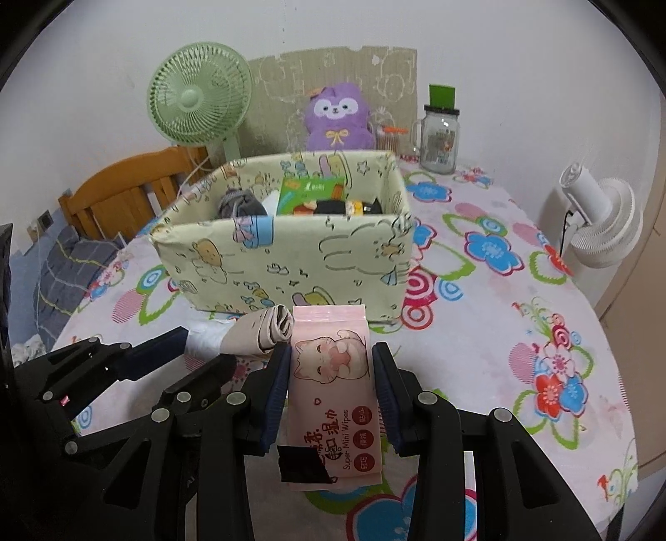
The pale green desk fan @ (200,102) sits 0.318 meters from the camera.
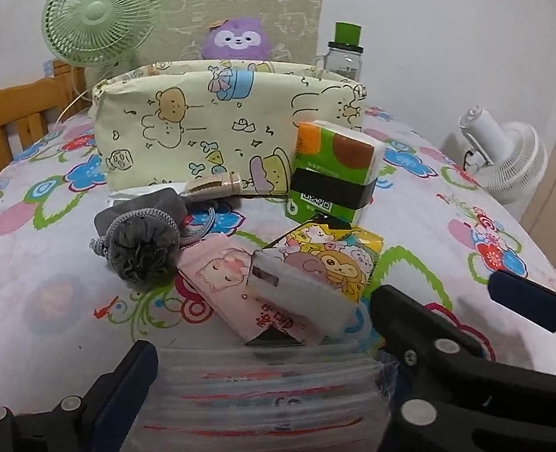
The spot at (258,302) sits 0.136 meters from the camera.
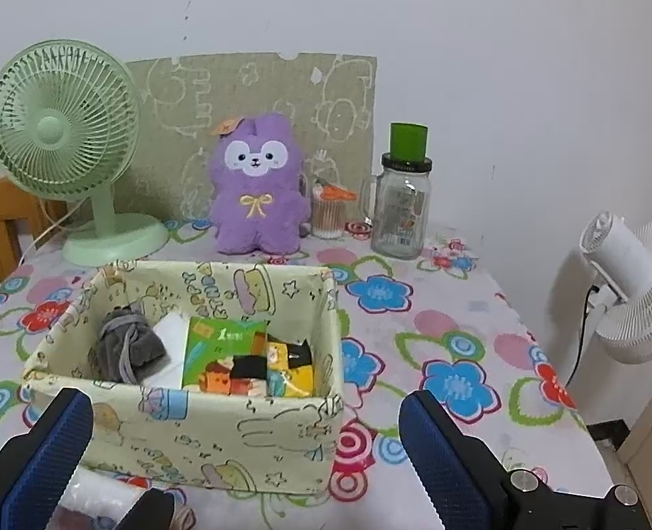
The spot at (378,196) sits 0.578 meters from the camera.
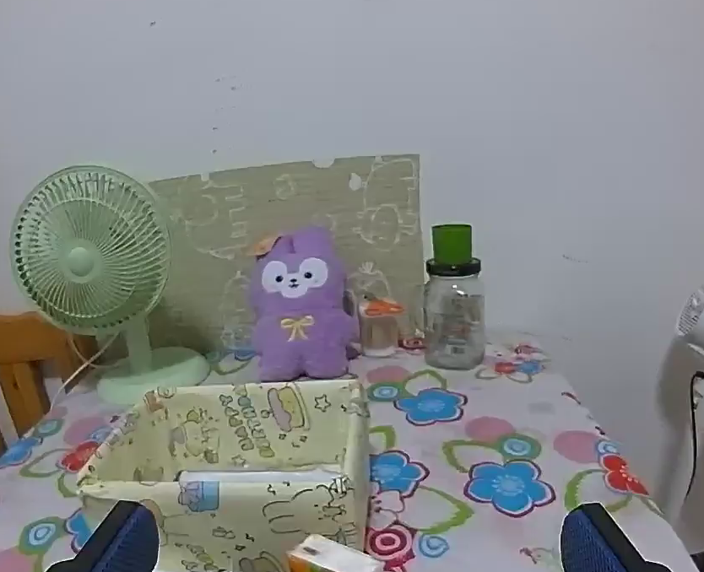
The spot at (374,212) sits 0.781 meters from the camera.
